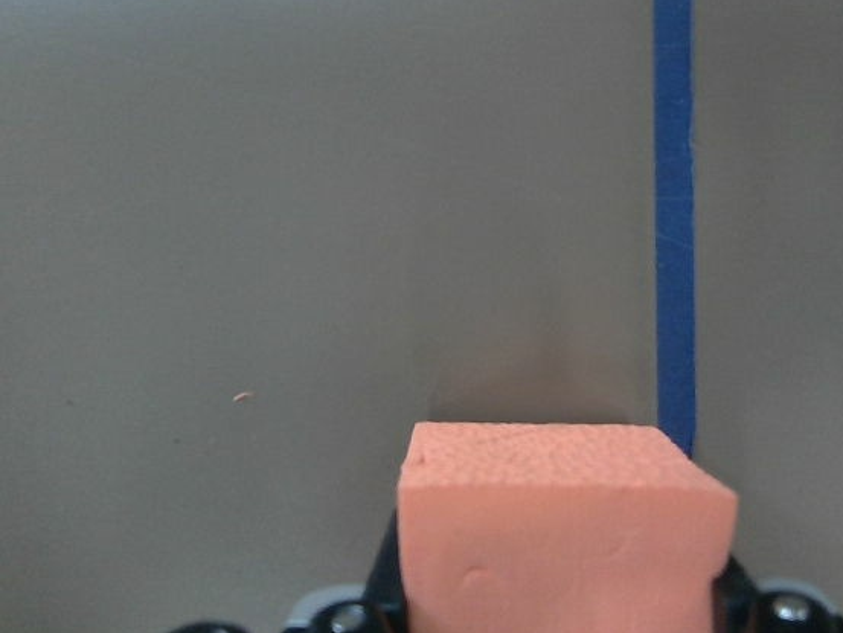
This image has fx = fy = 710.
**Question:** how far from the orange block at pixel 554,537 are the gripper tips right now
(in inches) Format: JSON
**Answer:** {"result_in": 1.6}

